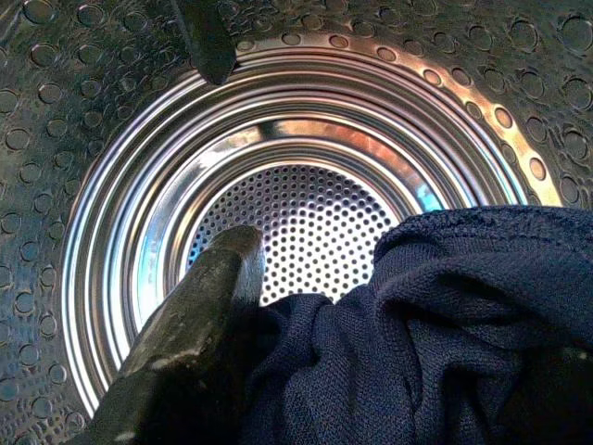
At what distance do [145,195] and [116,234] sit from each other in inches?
2.43

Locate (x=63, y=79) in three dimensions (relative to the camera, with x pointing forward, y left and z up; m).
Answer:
(0.364, 0.233, 0.138)

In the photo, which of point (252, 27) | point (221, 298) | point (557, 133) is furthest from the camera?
point (252, 27)

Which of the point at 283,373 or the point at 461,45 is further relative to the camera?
the point at 461,45

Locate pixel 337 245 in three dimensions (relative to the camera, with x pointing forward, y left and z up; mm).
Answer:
(512, -53, -37)

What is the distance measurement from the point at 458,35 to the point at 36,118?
428 mm

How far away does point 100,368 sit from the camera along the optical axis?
0.408 m

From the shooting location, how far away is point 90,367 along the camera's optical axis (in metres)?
0.414

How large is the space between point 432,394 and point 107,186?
0.481m

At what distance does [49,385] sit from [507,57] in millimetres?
567

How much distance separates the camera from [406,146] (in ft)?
1.529

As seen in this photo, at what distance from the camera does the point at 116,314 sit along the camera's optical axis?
17.70 inches

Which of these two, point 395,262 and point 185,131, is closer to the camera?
point 395,262

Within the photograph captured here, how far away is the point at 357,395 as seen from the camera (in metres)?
0.064

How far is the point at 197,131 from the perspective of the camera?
1.606 ft

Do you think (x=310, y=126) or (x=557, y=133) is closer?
(x=557, y=133)

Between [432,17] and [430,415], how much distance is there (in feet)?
1.304

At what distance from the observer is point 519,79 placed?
345 mm

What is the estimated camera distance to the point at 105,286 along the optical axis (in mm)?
463

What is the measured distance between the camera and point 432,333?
0.064 m

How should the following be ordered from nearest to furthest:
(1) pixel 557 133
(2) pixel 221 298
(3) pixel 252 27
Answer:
(2) pixel 221 298
(1) pixel 557 133
(3) pixel 252 27

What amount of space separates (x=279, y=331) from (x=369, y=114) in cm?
43.1

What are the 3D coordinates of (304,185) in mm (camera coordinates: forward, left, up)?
(515, -7, 45)
